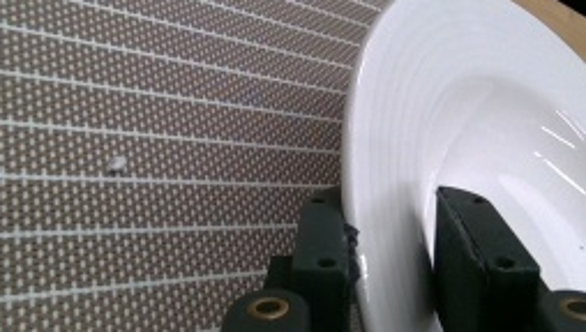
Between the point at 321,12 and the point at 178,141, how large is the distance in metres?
0.10

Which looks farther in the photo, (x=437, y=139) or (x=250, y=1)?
(x=250, y=1)

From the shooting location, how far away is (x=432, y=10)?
0.15 m

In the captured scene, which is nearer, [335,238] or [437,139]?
[335,238]

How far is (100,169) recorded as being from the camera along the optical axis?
12.2cm

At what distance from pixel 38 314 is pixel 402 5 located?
0.365 feet

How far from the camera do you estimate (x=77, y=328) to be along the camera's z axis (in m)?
0.10

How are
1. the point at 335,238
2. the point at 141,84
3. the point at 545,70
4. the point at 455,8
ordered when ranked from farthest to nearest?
the point at 545,70
the point at 455,8
the point at 141,84
the point at 335,238

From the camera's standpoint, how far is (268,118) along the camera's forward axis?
0.525 ft

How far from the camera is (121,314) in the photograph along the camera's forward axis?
0.356ft

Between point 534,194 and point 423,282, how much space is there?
0.12m

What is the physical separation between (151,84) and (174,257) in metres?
0.05

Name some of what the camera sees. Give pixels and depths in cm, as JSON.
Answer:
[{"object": "mat", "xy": [68, 100], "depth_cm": 12.6}, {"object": "plate", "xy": [552, 157], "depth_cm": 19.7}]

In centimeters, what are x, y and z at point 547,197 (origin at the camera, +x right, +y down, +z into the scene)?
(10.5, 1.3, 19.6)

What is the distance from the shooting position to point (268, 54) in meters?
0.17

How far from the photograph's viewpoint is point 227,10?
6.78 inches

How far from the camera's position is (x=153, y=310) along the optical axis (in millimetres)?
112

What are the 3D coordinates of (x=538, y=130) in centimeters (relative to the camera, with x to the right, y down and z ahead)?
(9.9, -1.5, 19.3)
